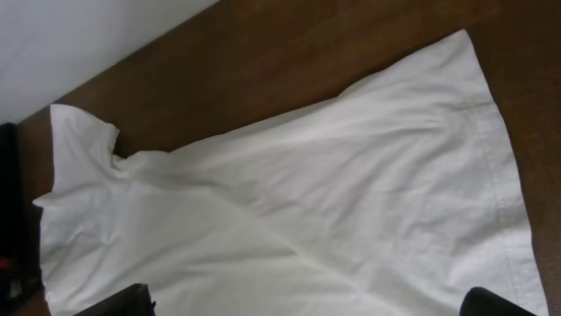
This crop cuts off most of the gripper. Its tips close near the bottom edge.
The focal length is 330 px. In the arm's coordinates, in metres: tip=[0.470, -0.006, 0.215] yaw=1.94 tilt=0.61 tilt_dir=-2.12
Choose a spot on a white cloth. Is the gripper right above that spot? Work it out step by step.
White cloth: at (311, 232)
Where the gripper would land: (403, 230)
Error right in the image ≈ -0.090 m
Error up in the image ≈ -0.005 m
Image right, in the arm's axes = (cos(yaw), sin(yaw)) = (cos(1.94), sin(1.94)) = (-0.361, 0.933)
Image up, in the arm's axes = (-sin(yaw), cos(yaw)) = (-0.933, -0.361)
Move = error right · image right + error up · image up = -0.090 · (-0.361, 0.933) + (-0.005) · (-0.933, -0.361) = (0.037, -0.082) m
New position = tip + move = (0.470, -0.006) + (0.037, -0.082) = (0.507, -0.088) m
Distance to move = √(0.037² + (-0.082)²) = 0.090 m
Lined up (within 0.02 m)? 0.090 ≥ 0.02, so no
